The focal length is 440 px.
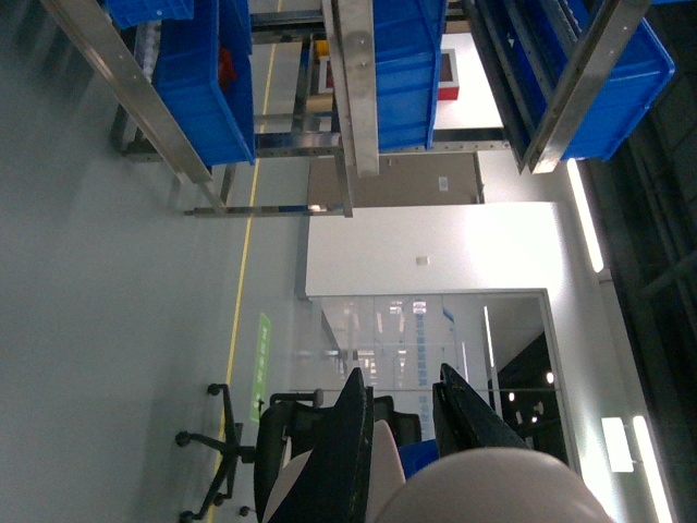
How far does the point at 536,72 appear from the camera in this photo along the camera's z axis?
1.260 meters

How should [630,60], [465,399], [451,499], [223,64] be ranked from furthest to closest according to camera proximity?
[223,64]
[630,60]
[465,399]
[451,499]

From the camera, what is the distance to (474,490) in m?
0.066

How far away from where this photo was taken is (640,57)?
1.070 m

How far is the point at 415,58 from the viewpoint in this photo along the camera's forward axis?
3.408 ft

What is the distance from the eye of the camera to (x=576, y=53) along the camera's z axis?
1007 millimetres

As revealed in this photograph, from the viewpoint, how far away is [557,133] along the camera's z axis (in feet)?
4.023

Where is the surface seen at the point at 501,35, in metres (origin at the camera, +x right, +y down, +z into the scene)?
(0.495, -0.832, 1.520)

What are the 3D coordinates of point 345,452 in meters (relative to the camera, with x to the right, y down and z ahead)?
(-0.002, 0.032, 0.078)

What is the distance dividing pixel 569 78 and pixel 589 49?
3.64 inches

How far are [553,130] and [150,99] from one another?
1.079 meters

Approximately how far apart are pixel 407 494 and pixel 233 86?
1623mm

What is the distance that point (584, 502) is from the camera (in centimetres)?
6.4

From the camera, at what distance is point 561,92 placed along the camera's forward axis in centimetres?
111.0

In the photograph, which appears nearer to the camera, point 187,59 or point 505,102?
point 187,59

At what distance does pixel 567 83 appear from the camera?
1.076m

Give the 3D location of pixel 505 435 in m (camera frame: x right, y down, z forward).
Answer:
(0.027, 0.030, 0.080)

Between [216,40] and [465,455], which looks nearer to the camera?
[465,455]

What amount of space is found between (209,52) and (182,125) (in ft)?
0.750

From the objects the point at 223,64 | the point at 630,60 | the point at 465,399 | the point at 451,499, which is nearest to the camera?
the point at 451,499

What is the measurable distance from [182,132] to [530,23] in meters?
1.090

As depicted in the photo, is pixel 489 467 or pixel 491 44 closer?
pixel 489 467

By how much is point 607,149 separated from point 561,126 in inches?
9.63
